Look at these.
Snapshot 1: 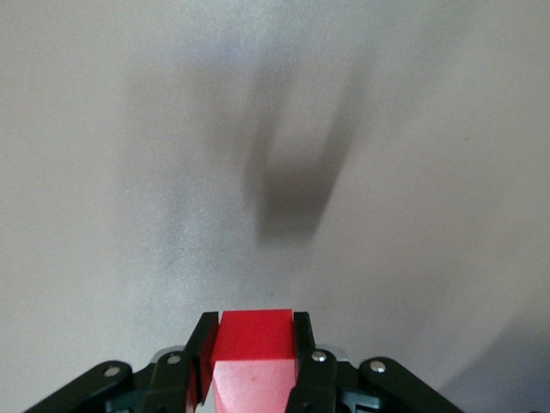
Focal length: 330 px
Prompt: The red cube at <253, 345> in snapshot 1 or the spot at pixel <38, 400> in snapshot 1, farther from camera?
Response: spot at pixel <38, 400> in snapshot 1

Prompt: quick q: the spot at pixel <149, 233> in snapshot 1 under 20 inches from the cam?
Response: yes

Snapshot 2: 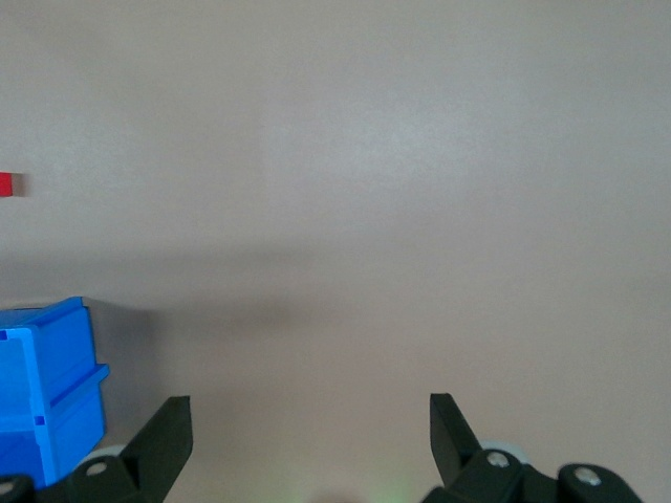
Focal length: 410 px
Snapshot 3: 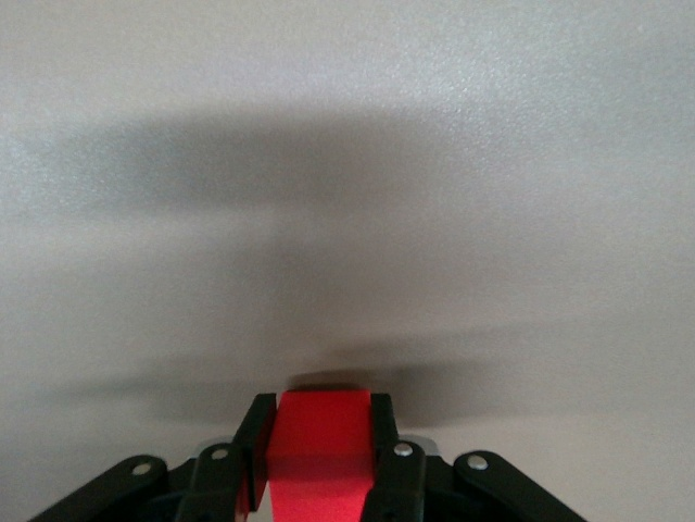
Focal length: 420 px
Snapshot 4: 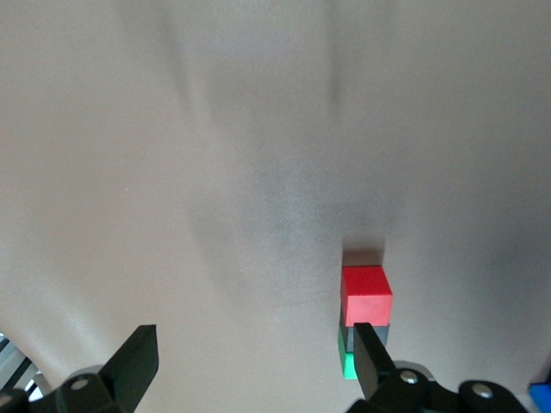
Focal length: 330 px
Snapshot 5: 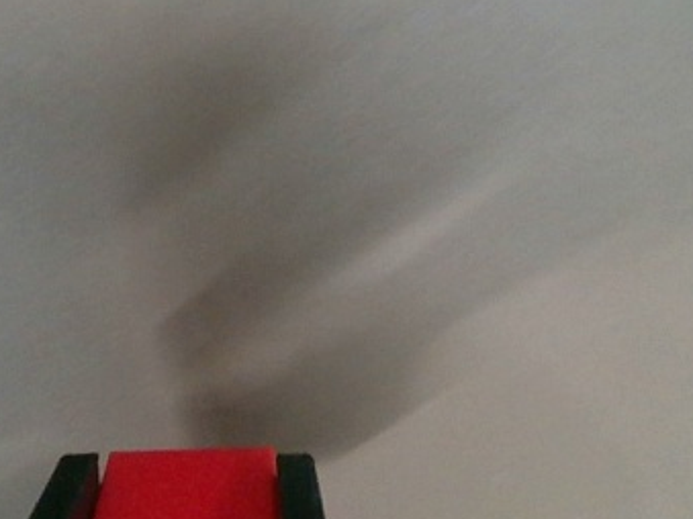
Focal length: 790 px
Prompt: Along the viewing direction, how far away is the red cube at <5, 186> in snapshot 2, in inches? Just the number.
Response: 23.6

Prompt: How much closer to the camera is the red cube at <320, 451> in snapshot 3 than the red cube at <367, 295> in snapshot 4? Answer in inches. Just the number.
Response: 4.8

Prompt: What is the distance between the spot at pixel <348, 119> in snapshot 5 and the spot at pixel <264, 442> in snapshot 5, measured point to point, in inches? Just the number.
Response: 3.3

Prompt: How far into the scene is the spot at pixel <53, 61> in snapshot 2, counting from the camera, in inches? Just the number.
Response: 23.0

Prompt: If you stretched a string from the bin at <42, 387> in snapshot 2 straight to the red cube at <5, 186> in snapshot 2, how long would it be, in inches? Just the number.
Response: 12.2

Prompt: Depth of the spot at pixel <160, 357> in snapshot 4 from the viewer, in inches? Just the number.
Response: 13.9

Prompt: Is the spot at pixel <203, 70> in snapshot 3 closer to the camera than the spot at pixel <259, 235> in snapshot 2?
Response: yes

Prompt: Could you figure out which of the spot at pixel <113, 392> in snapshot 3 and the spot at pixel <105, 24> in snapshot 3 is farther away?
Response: spot at pixel <113, 392> in snapshot 3

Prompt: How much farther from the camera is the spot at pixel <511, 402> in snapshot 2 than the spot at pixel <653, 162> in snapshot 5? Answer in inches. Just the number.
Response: 19.7

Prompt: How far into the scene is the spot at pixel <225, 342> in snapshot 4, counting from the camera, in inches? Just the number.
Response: 13.4

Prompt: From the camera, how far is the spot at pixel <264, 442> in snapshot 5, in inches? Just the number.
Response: 7.8

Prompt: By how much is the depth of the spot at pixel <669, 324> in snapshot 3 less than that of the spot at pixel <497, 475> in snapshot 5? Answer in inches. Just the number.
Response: 2.4

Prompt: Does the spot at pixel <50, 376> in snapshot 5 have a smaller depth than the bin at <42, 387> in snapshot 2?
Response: yes

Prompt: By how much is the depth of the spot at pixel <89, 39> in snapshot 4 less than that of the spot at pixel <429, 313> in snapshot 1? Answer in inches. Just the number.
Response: 2.0

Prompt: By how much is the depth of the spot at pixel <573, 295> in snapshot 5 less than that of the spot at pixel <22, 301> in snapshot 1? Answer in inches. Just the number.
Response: 1.3

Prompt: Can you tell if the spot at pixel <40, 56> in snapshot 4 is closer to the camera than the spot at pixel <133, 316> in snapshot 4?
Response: yes

